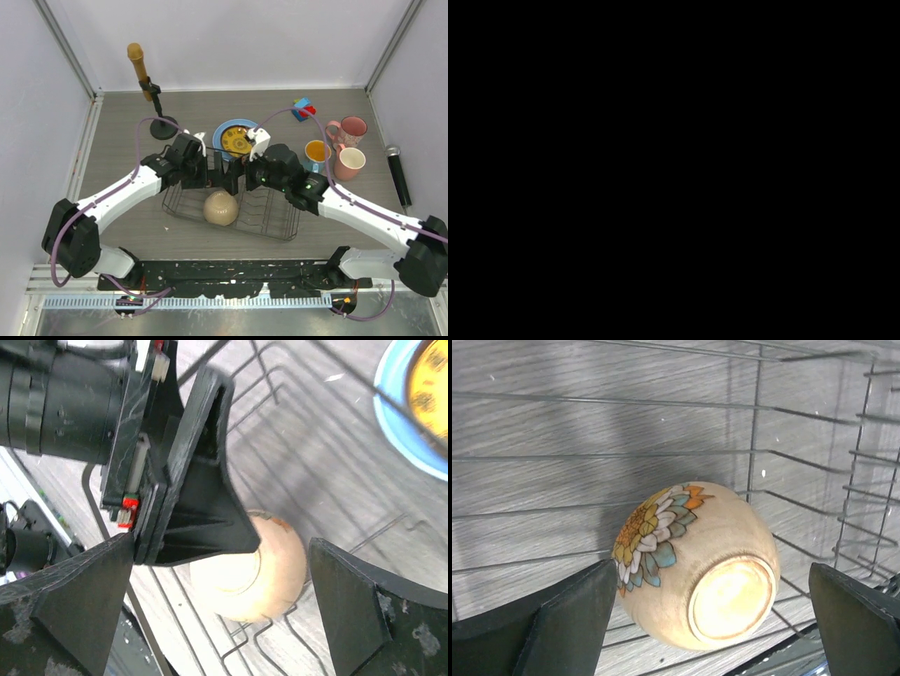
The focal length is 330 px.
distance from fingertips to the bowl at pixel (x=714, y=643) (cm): 7
